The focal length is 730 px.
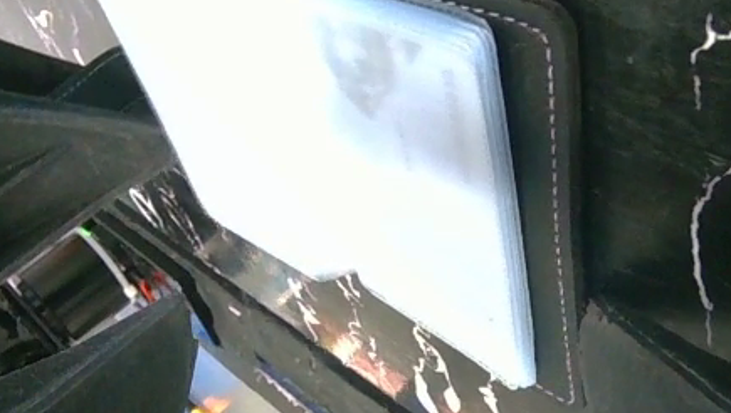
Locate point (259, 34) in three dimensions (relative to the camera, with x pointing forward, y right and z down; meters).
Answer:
(0.159, -0.023, -0.037)

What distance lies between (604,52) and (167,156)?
0.17m

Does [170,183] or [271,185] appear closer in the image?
[271,185]

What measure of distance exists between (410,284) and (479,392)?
0.193 feet

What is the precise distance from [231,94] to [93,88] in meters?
0.08

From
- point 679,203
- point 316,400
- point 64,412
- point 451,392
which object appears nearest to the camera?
point 64,412

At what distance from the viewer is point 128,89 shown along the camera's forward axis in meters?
0.25

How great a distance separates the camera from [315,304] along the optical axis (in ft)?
0.92

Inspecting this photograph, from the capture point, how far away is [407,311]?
19.1 centimetres

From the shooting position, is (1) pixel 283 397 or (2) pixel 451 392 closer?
(2) pixel 451 392

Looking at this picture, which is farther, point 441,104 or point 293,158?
point 293,158

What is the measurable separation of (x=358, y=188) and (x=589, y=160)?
0.200ft

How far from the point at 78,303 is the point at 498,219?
0.40 meters

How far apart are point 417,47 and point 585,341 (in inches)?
2.61

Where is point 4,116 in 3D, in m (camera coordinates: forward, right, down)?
(0.202, -0.098, -0.024)

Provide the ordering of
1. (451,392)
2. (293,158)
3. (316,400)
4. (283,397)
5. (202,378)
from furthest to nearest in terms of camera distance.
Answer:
(202,378) → (283,397) → (316,400) → (451,392) → (293,158)

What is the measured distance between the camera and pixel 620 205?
12.4 cm

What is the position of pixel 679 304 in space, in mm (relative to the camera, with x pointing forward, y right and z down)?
(128, 57, 18)

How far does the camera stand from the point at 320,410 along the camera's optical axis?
39.7 centimetres

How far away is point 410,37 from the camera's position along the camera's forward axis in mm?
124

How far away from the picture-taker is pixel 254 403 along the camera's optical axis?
1.750 ft

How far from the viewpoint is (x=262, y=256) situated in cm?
29.4

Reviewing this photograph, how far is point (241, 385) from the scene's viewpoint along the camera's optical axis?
0.53 metres
